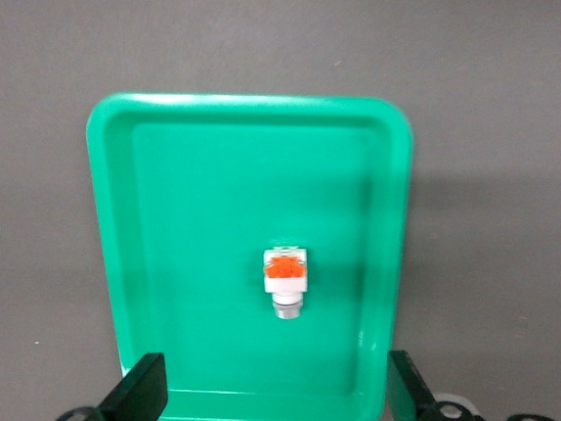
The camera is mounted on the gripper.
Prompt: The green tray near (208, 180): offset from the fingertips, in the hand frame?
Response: Left 0.074 meters, up 0.094 meters, forward 0.185 meters

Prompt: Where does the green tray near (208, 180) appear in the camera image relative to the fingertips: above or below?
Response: Above

